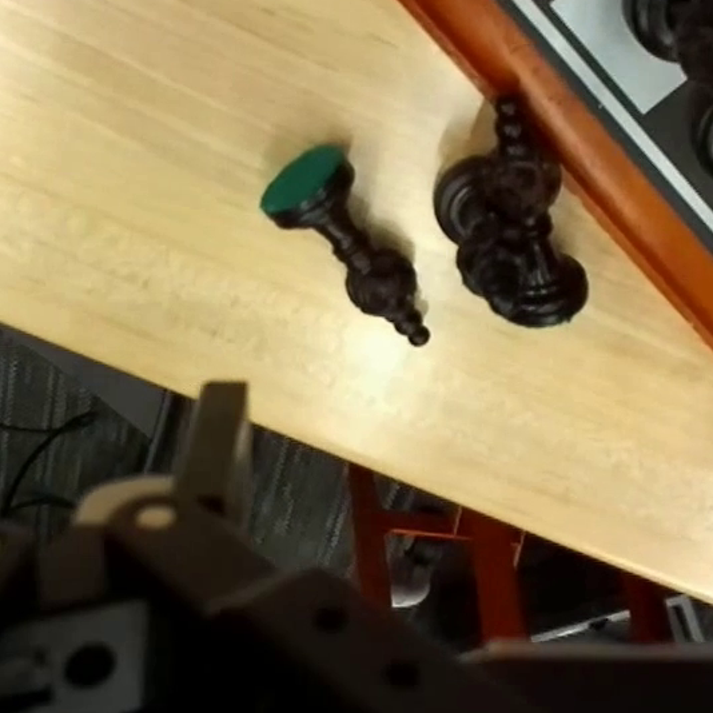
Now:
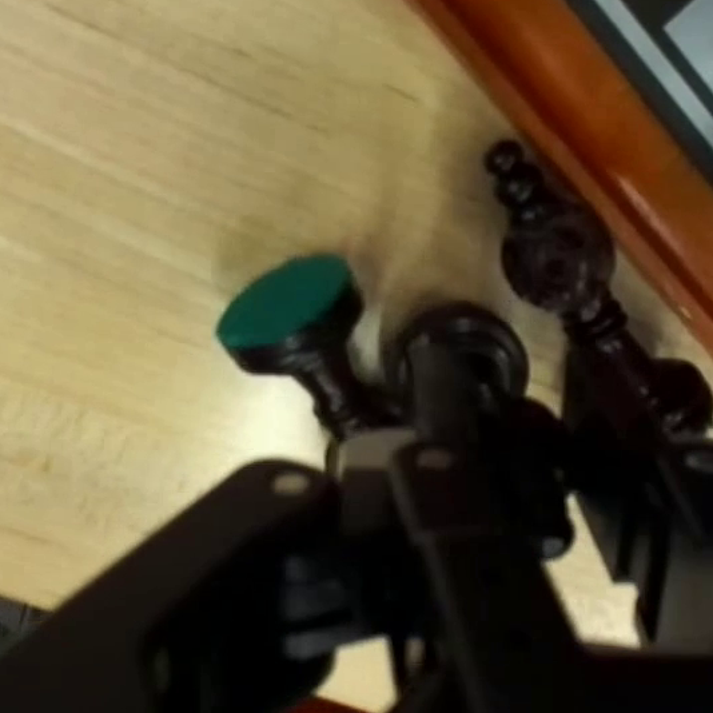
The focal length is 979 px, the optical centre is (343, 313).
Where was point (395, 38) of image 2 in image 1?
[377, 1]
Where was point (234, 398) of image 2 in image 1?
[274, 246]
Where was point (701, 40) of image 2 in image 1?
[577, 12]
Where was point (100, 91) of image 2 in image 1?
[178, 37]
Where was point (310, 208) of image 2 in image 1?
[319, 118]
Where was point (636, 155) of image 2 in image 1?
[535, 90]
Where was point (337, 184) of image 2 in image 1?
[338, 102]
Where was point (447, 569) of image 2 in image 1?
on the gripper
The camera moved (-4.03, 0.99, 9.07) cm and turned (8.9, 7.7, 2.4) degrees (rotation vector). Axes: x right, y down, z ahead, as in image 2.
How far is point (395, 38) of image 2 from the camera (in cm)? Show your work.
In image 1: (377, 1)
Lens distortion: small
Without the rotation = (377, 1) rotated by (-8.9, -7.7, -2.4) degrees = (236, 162)
Shift in x = 236 - 395 = -159 px
Pixels from centre = 236 - 343 = -107 px
Depth = (focal length * move right - pixels from centre * move ahead) / shift = (979 * (-4.03) - (-107) * 9.07) / (-159) = (-3945.37 - (-970.49)) / (-159) = -2974.88 / (-159) = 18.7 cm
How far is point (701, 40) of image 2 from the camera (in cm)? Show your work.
In image 1: (577, 12)
Lens distortion: small
Without the rotation = (577, 12) rotated by (-8.9, -7.7, -2.4) degrees = (427, 171)
Shift in x = 427 - 701 = -274 px
Pixels from centre = 427 - 343 = 84 px
Depth = (focal length * move right - pixels from centre * move ahead) / shift = (979 * (-4.03) - 84 * 9.07) / (-274) = (-3945.37 - 761.88) / (-274) = -4707.25 / (-274) = 17.2 cm
